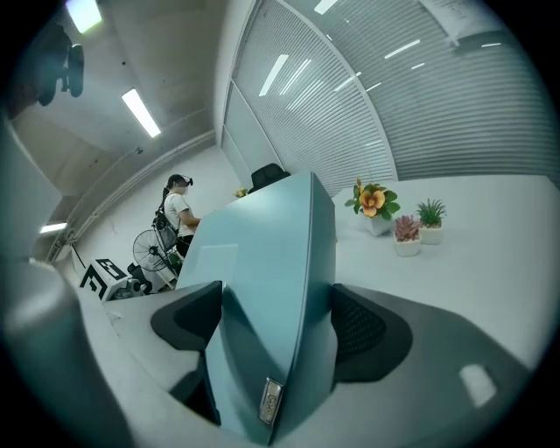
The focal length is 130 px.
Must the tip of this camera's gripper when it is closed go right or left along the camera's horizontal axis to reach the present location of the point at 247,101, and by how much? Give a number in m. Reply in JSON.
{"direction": "left", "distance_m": 0.354}

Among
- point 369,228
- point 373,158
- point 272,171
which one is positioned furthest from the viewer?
point 272,171

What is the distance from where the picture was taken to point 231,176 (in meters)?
3.246

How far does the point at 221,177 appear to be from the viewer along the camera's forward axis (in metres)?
3.172

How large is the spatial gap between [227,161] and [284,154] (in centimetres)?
249.5

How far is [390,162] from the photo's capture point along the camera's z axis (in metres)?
0.573

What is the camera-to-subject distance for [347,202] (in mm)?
313

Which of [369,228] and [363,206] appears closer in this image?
[363,206]

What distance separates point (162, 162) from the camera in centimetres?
233.2

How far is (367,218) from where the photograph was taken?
0.294 metres

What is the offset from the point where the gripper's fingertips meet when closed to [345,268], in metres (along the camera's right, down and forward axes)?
(0.161, 0.057, 0.174)

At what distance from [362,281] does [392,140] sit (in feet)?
2.463

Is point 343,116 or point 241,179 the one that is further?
point 241,179

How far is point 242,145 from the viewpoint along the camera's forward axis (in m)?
1.981

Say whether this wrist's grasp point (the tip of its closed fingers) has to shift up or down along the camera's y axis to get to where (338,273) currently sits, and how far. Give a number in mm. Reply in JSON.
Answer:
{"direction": "down", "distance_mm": 68}

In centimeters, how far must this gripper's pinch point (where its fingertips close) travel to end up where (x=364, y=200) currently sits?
26.0

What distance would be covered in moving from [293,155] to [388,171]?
852 mm

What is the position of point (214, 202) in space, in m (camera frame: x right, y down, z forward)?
(-1.620, -0.465, 3.164)

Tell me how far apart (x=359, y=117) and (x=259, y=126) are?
3.771ft

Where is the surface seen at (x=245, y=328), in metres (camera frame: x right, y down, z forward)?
(-0.019, 0.060, 0.061)

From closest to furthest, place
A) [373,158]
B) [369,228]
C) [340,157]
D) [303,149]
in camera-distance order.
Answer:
[369,228] < [373,158] < [340,157] < [303,149]

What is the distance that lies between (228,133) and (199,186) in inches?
62.93

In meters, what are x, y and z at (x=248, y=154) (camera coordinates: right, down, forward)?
(-0.479, -1.072, 1.982)

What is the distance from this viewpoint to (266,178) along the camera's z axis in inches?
52.81

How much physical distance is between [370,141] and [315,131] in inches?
16.45

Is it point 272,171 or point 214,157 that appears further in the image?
point 214,157

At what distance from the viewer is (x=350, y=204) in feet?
1.011
